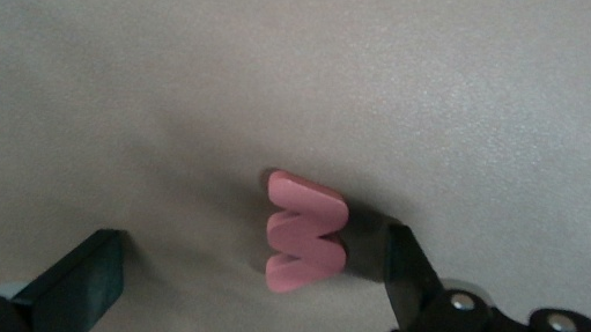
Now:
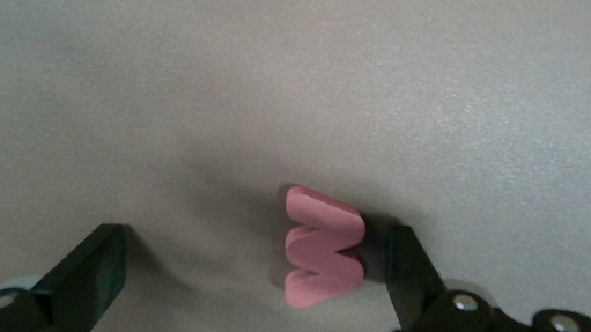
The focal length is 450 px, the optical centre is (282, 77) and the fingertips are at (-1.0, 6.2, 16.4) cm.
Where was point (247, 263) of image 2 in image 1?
[227, 248]
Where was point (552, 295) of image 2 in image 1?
[529, 277]
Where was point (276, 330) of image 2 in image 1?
[257, 314]
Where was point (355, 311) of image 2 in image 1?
[336, 294]
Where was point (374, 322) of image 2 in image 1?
[354, 304]
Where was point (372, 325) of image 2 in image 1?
[353, 308]
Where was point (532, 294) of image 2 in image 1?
[510, 276]
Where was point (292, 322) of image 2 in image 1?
[272, 306]
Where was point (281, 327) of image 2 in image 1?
[262, 312]
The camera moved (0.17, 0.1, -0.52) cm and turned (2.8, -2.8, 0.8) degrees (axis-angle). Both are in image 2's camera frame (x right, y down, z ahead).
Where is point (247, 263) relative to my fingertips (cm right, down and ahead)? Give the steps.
In image 1: (227, 248)
Lens distortion: small
Corrected for the turn = (227, 248) rotated by (-2.8, 2.8, -0.8) degrees = (251, 273)
Shift in y = 273 - 263 = 10 px
Pixels from centre = 273 - 77 = 196 px
Depth = (focal length * move down - pixels from centre * move ahead) / shift = (450 * 0.1 - 196 * (-0.52)) / 10 = (45 - (-101.92)) / 10 = 146.92 / 10 = 14.7 cm
Right of the camera = (x - centre x) * depth / focal length = (247 - 282) * 14.7 / 450 = -1.1 cm
Down from the camera = (y - centre y) * depth / focal length = (263 - 77) * 14.7 / 450 = 6.1 cm
Offset = (right, down, depth) - fingertips = (-1.1, 6.1, 14.7) - (-1.0, 6.2, 16.4) = (-0.1, -0.1, -1.7) cm
Would closing now pinch that exact spot? yes
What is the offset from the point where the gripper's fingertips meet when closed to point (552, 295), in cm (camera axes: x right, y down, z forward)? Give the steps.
In image 1: (529, 277)
Lens distortion: small
Corrected for the turn = (529, 277) rotated by (-2.8, 2.8, -0.8) degrees = (568, 306)
Shift in x = 568 - 552 = 16 px
Pixels from centre = 568 - 282 = 286 px
Depth = (focal length * move right - pixels from centre * move ahead) / shift = (450 * 0.17 - 286 * (-0.52)) / 16 = (76.5 - (-148.72)) / 16 = 225.22 / 16 = 14.1 cm
Right of the camera: about 8.6 cm
Down from the camera: about 6.9 cm
Offset = (right, down, depth) - fingertips = (8.6, 6.9, 14.1) - (-1.0, 6.2, 16.4) = (9.6, 0.7, -2.3) cm
Would closing now pinch that exact spot? no
